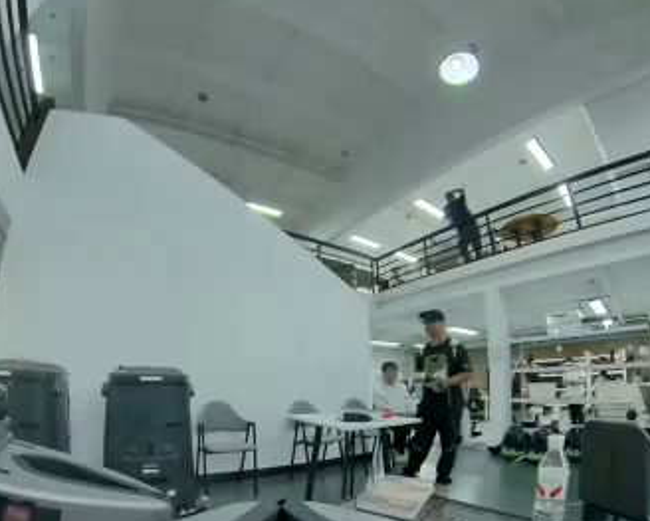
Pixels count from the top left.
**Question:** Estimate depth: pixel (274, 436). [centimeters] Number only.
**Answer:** 249.8

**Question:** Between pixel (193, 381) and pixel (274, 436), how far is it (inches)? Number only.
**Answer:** 38.8

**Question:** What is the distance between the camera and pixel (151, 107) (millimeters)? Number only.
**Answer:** 4613

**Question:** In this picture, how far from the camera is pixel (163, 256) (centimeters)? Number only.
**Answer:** 247.9

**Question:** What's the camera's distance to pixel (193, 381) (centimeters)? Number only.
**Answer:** 223.6

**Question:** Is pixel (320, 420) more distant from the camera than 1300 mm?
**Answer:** Yes

